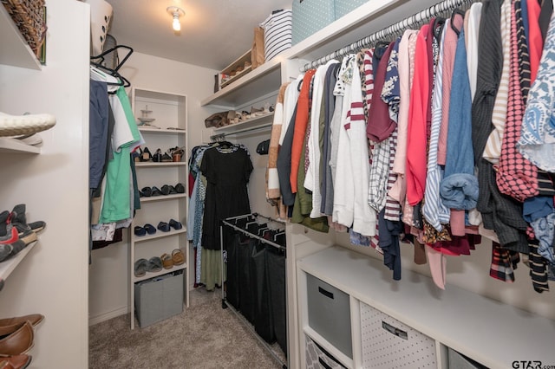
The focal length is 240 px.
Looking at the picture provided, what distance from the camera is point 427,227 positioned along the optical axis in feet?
2.37

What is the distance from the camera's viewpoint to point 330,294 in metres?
1.26

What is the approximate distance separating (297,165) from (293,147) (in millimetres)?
87

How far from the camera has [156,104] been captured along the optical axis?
2.42 meters

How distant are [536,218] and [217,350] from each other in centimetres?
199

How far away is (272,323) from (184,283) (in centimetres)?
110

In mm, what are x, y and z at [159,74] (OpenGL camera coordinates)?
(-1213, 1133, -2438)

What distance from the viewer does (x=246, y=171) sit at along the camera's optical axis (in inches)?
97.8

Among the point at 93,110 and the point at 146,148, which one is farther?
the point at 146,148

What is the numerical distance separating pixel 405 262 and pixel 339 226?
0.61 metres

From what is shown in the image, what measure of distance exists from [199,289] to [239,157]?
1.54 metres

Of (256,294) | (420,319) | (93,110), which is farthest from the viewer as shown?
(256,294)

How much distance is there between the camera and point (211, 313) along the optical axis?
2219 mm

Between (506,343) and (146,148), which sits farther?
(146,148)

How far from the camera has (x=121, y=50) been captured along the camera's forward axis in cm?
226

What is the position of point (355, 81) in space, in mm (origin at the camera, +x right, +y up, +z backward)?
(303, 401, -928)

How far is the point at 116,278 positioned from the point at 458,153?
9.12 ft

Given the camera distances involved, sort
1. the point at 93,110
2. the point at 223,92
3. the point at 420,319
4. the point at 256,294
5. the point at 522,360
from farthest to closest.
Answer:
the point at 223,92, the point at 256,294, the point at 93,110, the point at 420,319, the point at 522,360

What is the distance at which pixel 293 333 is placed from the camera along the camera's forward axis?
1467mm

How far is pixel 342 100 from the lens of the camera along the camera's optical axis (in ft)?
3.20

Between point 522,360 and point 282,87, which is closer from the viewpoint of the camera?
point 522,360

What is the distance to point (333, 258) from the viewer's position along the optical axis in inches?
58.7

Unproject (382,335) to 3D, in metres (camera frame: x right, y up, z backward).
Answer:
(0.45, -0.65, -1.02)
